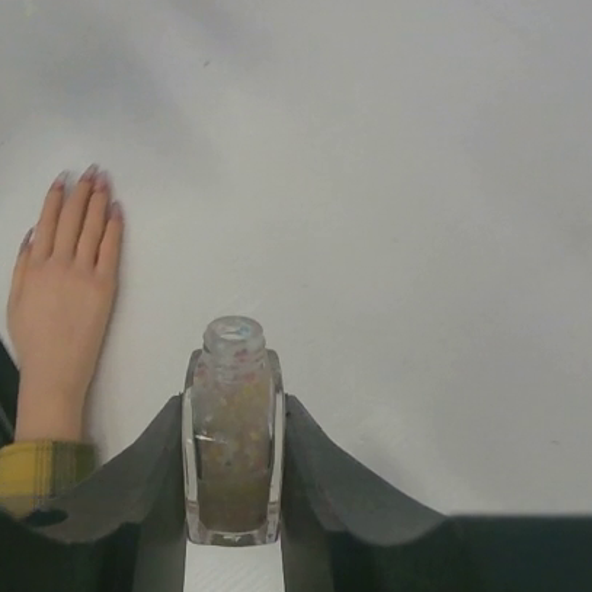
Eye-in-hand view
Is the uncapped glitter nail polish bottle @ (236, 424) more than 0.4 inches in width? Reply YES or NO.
YES

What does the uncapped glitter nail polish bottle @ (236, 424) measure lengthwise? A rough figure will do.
about 2 inches

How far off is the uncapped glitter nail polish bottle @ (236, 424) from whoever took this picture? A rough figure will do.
about 4 inches

